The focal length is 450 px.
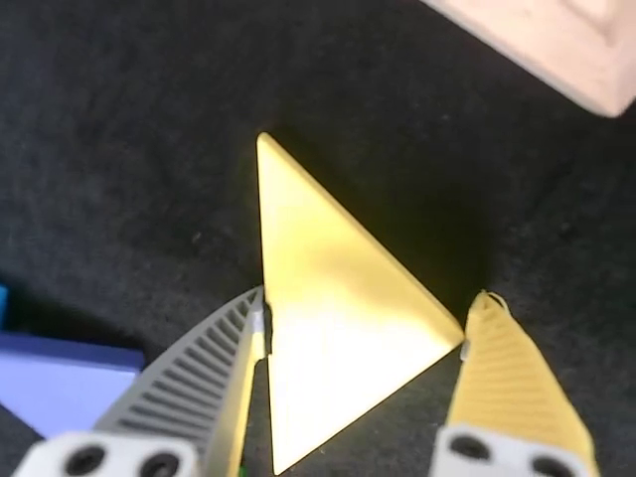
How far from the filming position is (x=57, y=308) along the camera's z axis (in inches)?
4.80

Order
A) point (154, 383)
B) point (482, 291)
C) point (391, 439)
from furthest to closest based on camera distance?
point (391, 439) → point (482, 291) → point (154, 383)

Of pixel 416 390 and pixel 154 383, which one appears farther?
pixel 416 390

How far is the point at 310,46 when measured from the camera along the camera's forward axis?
90 mm

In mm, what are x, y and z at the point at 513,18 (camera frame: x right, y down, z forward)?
(37, -38, 81)

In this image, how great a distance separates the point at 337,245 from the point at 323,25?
0.04m

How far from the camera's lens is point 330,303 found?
0.11 m

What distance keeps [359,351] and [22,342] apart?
88 millimetres

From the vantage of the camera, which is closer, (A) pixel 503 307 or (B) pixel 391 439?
(A) pixel 503 307

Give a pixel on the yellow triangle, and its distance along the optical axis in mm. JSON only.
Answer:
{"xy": [329, 328], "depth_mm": 108}

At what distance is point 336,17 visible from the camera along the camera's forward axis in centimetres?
8.8

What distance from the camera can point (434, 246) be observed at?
0.11 meters

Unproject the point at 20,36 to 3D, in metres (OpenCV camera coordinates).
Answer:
(-0.061, -0.042, 0.095)

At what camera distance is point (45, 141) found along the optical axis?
0.10 m

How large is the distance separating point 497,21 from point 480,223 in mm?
42

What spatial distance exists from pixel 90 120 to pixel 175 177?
2.2 cm

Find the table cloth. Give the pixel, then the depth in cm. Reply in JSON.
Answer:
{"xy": [118, 118], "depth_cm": 10.0}

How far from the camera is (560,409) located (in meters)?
0.08

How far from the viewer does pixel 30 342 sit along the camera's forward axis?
12.0cm
